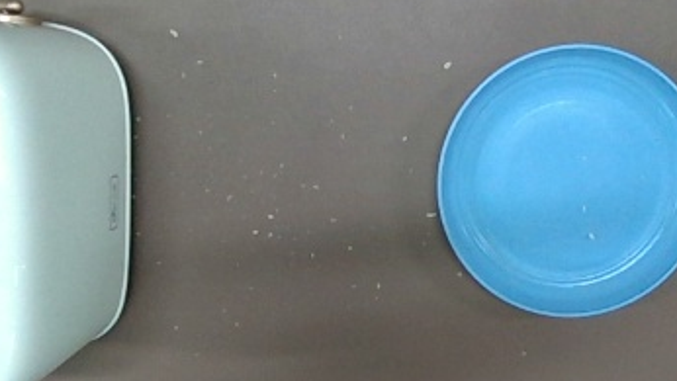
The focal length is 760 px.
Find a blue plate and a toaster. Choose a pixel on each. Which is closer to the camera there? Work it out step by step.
Blue plate: at (574, 174), depth ≈ 56.3 cm
Toaster: at (8, 92), depth ≈ 39.6 cm
Depths: 39.6 < 56.3
Closer to the camera: toaster
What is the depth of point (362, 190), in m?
0.567
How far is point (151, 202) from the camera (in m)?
0.563
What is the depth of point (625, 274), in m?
0.573
